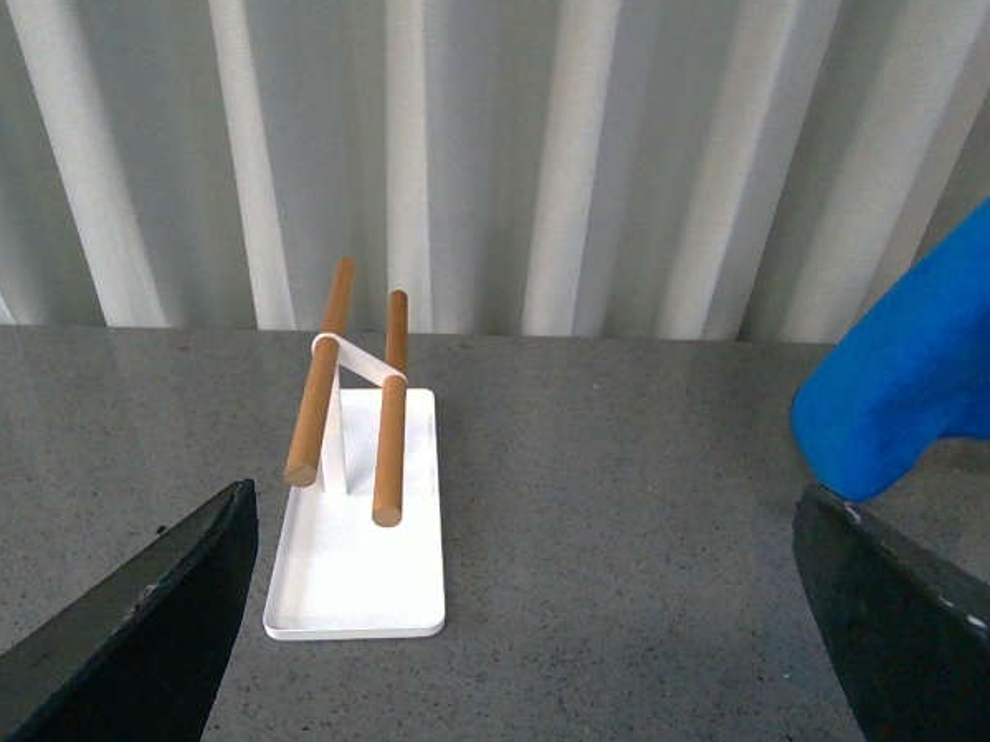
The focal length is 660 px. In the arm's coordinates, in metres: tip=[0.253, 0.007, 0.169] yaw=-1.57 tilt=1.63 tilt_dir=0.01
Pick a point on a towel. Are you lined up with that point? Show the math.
Towel: at (903, 384)
Where the gripper would land if lowered vertically: below the image
Error right in the image ≈ 0.263 m
Error up in the image ≈ 0.270 m
Image right, in the arm's axes = (cos(yaw), sin(yaw)) = (cos(-1.57), sin(-1.57)) = (0.001, -1.000)
Image up, in the arm's axes = (-sin(yaw), cos(yaw)) = (1.000, 0.001)
Move = error right · image right + error up · image up = 0.263 · (0.001, -1.000) + 0.270 · (1.000, 0.001) = (0.270, -0.263) m
Target = tip + move = (0.253, 0.007) + (0.270, -0.263) = (0.523, -0.256) m
Distance to move = √(0.270² + (-0.263)²) = 0.377 m
Lined up (within 0.02 m)? 0.377 ≥ 0.02, so no
